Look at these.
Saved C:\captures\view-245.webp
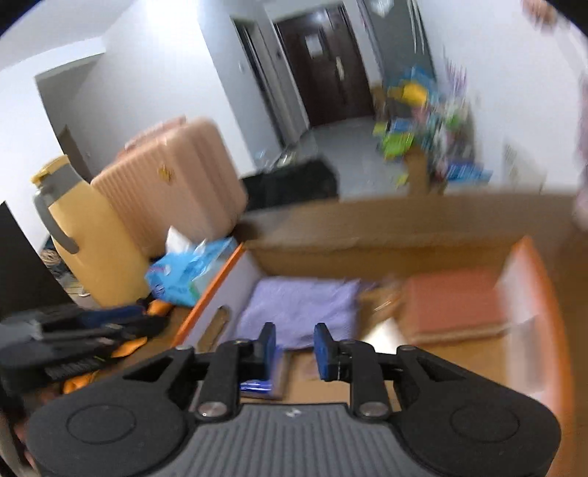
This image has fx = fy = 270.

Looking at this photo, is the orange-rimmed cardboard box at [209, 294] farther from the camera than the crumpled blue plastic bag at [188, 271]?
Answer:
no
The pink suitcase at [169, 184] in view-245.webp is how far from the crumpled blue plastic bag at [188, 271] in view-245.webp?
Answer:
about 6.2 in
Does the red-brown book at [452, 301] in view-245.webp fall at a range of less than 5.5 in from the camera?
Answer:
no
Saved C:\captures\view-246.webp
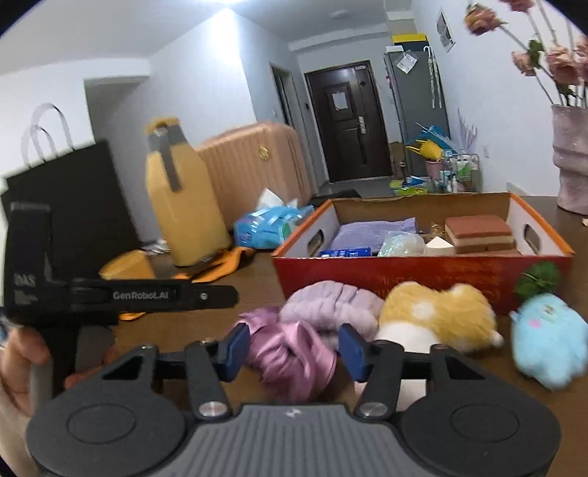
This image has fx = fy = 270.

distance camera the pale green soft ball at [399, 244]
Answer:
about 11.8 in
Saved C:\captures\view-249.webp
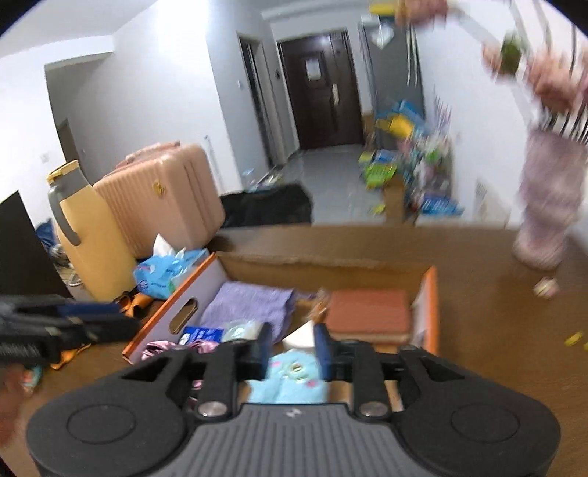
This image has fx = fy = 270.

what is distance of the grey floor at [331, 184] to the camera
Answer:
about 117.3 in
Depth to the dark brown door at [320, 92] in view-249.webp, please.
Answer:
about 149.8 in
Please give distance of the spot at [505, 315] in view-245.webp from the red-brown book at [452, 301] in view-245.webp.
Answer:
about 2.2 in
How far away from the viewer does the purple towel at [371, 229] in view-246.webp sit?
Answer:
about 15.6 in
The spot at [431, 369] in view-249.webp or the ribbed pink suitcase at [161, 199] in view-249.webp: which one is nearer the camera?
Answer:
the spot at [431, 369] in view-249.webp
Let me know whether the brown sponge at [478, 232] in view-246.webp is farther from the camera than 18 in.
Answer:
no
